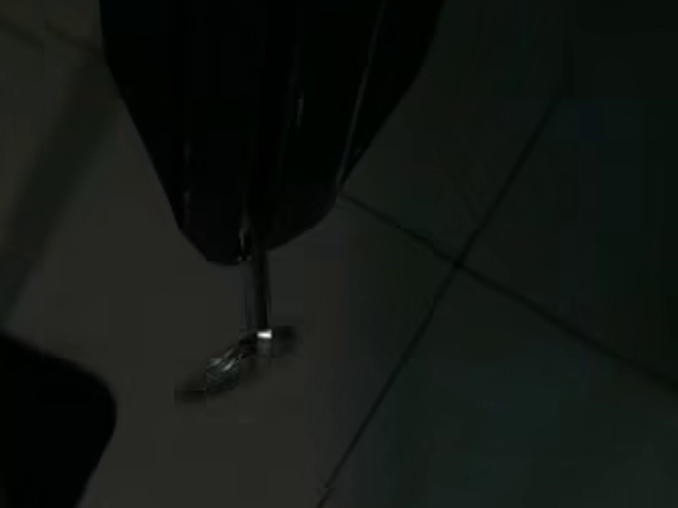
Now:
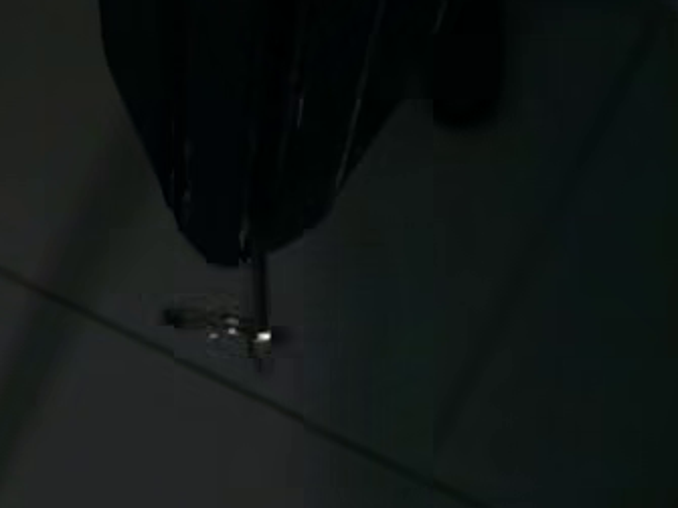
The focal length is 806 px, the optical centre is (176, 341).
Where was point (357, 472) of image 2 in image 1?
[393, 266]
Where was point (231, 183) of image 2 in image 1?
on the gripper
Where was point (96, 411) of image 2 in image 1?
[132, 190]
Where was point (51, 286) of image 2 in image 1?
[90, 56]
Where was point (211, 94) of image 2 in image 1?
on the gripper
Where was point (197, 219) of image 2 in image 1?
on the gripper
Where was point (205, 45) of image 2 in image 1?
on the gripper
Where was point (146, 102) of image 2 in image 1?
on the gripper
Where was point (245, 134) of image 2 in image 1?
on the gripper
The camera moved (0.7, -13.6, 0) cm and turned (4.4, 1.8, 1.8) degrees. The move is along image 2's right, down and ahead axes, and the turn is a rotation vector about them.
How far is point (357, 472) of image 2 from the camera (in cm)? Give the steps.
Same point in image 1: (393, 266)
Lens distortion: small
Without the rotation = (393, 266) rotated by (-4.4, -1.8, -1.8) degrees = (364, 322)
Parallax in y = 322 - 472 = -150 px
Pixels from centre = 322 - 341 = -19 px
Depth = (focal length * move down - pixels from centre * move ahead) / parallax = (806 * (-13.6) - (-19) * 0) / (-150) = (-10961.6 - 0) / (-150) = -10961.6 / (-150) = 73.1 cm
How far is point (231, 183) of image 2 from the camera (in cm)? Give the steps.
Same point in image 1: it moves with the camera, so can't triangulate
Estimated depth ≈ 8.8 cm
